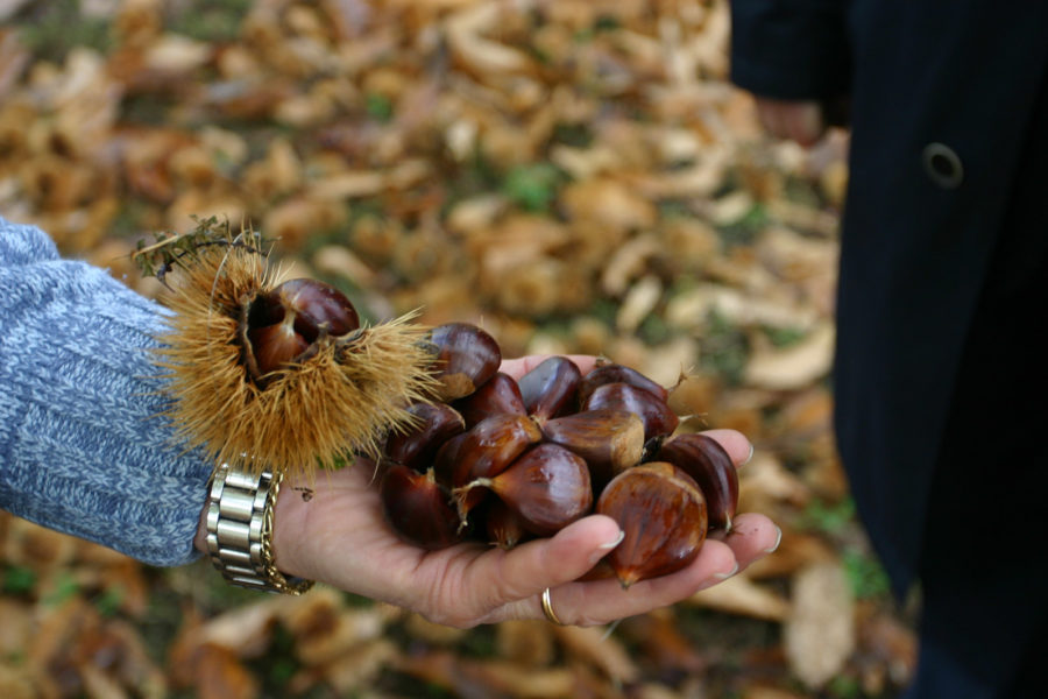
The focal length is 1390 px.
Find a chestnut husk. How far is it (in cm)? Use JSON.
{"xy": [291, 395], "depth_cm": 44.7}
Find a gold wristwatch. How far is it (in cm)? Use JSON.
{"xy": [246, 530], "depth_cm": 48.3}
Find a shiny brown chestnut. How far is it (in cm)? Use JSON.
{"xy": [539, 488], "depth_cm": 45.0}
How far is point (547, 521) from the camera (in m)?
0.450
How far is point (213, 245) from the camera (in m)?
0.467
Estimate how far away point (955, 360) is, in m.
0.563
